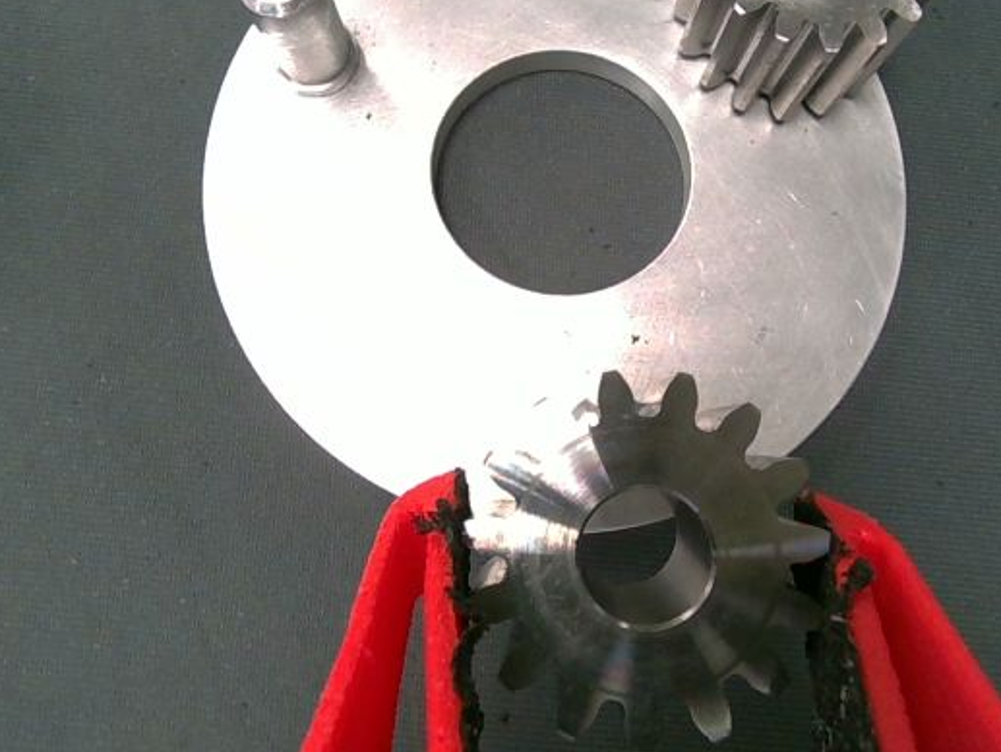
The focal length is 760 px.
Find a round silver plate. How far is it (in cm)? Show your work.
Pixel: (397, 351)
Edge pixels: (205, 205), (895, 138)
Size in the image = sqrt((895 - 205)^2 + (205 - 138)^2) = 693 px
Actual size: about 12.8 cm
Depth = focal length * actual size / size in the image = 760 * 12.8 / 693 = 14.0 cm
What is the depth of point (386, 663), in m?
0.072
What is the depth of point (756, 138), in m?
0.141
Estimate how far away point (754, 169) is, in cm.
14.0
